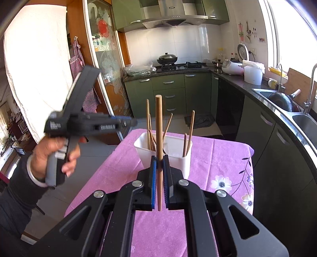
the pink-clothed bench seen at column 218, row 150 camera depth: 440 millimeters
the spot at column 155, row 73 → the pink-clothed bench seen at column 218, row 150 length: 1475 millimeters
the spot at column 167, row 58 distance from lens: 1546 millimeters
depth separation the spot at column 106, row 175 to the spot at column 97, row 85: 715 millimeters
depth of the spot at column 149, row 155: 301 millimeters
